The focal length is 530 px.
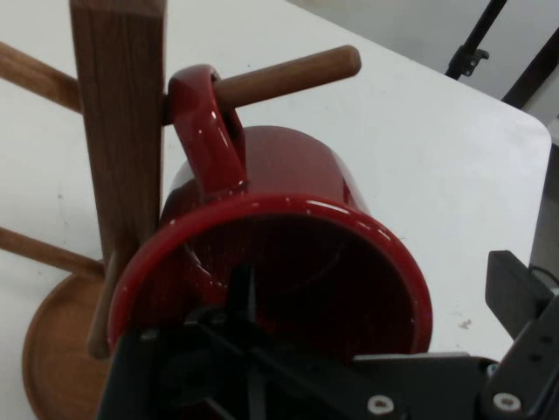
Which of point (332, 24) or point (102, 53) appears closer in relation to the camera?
point (102, 53)

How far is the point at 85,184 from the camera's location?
45.0 centimetres

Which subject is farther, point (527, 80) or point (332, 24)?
point (527, 80)

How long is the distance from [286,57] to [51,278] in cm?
33.2

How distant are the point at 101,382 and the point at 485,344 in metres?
0.31

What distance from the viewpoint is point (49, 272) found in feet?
1.33

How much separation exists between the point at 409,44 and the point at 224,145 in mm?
975

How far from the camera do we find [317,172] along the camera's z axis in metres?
0.17

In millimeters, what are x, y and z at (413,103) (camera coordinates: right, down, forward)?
(146, -116, 580)

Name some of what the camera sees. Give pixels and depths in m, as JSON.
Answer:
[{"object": "red mug", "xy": [289, 253], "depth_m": 0.249}, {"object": "peg", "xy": [289, 75], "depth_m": 0.151}, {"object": "upright post", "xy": [118, 114], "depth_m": 0.150}]

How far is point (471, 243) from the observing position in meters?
0.50

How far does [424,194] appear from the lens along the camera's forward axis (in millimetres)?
519

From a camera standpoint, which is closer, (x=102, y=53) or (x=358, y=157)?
(x=102, y=53)

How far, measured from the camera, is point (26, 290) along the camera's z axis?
39.6 cm

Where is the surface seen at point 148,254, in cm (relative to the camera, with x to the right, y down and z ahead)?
(-3.6, 1.2, 14.5)

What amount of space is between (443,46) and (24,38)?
764 millimetres

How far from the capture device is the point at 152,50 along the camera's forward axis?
0.13m

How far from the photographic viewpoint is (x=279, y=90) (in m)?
0.15
